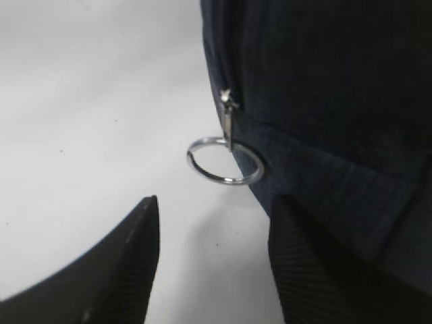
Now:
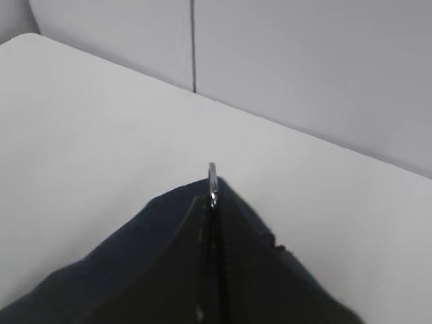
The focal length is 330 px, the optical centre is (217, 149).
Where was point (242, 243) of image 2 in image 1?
on the gripper
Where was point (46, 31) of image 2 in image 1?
out of view
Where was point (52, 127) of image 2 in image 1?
out of view
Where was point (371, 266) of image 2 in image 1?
out of view
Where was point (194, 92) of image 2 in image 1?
out of view
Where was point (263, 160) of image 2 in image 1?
out of view
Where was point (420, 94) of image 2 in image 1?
out of view
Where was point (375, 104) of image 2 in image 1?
out of view
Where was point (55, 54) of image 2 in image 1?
out of view
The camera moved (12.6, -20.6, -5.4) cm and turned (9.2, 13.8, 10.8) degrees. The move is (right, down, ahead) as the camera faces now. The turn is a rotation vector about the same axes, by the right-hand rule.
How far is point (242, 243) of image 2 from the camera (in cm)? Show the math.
In image 1: it moves with the camera, so can't triangulate
Depth by eye ≈ 8.5 cm
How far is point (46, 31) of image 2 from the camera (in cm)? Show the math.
In image 1: out of view, so can't triangulate
Depth by eye ≈ 68.5 cm
